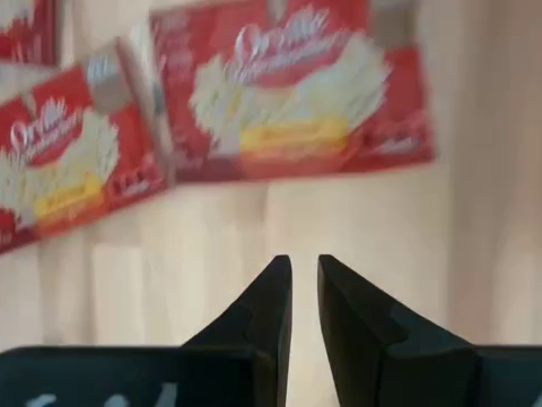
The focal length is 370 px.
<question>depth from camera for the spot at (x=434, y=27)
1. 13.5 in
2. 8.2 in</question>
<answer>2</answer>
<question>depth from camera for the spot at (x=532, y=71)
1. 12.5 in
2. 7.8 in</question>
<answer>2</answer>
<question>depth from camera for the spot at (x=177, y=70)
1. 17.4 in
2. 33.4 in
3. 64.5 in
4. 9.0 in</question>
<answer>4</answer>
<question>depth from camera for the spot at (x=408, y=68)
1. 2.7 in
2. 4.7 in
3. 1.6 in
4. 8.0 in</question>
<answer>4</answer>
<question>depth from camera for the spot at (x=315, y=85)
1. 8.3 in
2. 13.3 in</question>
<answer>1</answer>
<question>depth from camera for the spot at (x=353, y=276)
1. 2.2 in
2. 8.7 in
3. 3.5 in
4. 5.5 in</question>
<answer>3</answer>
